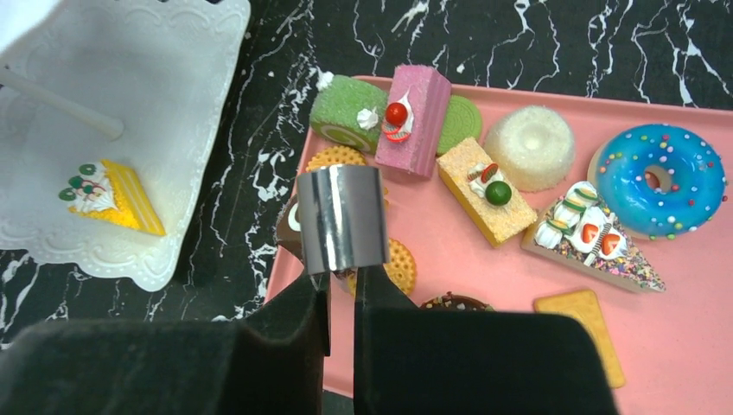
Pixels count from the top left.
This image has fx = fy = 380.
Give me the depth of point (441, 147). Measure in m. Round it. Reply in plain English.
Point (441, 147) sits 0.26 metres from the camera.
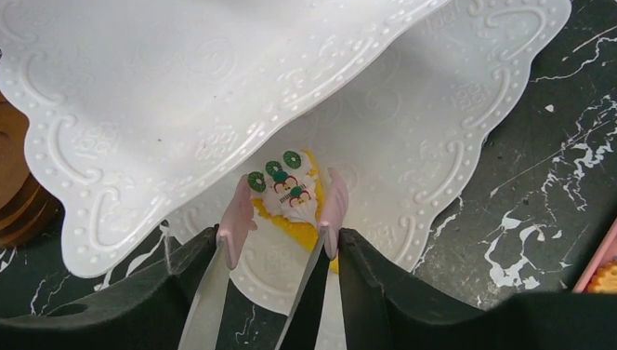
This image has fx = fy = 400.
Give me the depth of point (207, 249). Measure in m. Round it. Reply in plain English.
Point (207, 249) sits 0.12 metres from the camera.
